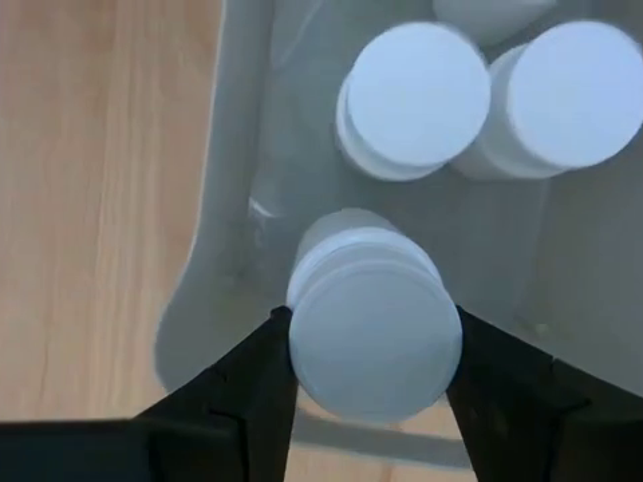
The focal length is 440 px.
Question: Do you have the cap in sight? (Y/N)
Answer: Y

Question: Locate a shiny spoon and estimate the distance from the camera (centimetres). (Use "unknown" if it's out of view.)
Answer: unknown

